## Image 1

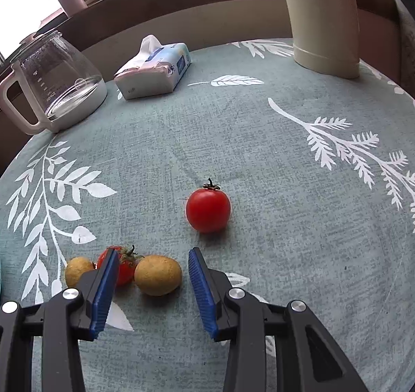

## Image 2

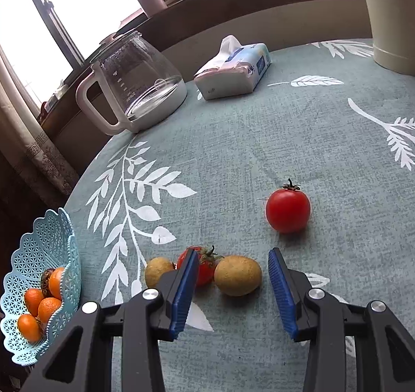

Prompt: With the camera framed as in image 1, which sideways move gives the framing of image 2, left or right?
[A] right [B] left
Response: B

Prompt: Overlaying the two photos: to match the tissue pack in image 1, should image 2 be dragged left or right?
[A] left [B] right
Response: A

